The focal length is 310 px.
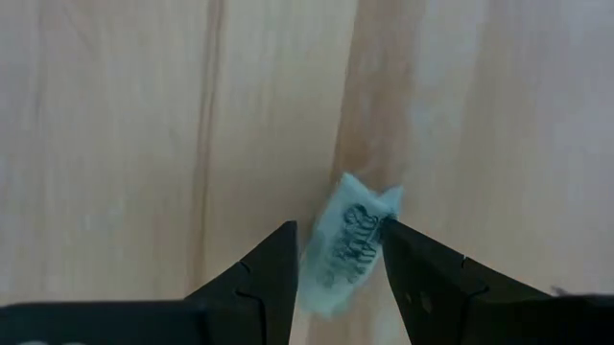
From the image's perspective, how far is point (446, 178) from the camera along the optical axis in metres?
0.123

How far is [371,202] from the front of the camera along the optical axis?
110 mm

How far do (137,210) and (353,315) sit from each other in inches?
3.65

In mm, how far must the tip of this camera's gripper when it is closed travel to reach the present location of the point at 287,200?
21

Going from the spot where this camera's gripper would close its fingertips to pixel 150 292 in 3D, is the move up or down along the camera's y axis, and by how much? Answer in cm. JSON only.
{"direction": "down", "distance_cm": 2.4}

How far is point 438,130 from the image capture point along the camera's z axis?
11.9 cm

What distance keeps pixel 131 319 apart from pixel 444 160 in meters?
0.115

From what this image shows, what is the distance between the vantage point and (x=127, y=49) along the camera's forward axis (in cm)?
9.9

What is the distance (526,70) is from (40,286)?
196 millimetres

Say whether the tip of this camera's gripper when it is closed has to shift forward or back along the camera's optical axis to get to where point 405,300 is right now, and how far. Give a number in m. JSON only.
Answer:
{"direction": "back", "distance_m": 0.023}

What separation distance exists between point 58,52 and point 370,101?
104 mm

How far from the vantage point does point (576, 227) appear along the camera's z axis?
13.6 cm

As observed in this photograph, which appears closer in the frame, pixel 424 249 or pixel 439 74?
pixel 424 249

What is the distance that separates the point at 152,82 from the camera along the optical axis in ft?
0.335

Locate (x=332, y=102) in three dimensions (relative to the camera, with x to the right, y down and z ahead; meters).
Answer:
(0.008, -0.026, 0.111)

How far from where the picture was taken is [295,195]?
11.5cm

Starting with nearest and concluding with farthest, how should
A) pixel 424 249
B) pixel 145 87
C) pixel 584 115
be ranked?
pixel 424 249
pixel 145 87
pixel 584 115

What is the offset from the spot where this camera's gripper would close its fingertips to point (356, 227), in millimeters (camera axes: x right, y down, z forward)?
(7, 0, 2)

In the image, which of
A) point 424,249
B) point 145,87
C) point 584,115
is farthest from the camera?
point 584,115

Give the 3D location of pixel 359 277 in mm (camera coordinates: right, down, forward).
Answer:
(18, 38, 115)

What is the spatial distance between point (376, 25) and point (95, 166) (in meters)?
0.108

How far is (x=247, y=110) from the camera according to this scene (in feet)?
0.354

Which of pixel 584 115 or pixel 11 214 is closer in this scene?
pixel 11 214

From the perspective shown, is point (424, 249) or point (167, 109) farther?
point (167, 109)

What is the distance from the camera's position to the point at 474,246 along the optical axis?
0.427 ft

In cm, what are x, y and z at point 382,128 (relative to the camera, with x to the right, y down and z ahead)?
(2.7, -1.7, 11.6)

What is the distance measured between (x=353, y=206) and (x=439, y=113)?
0.049 m
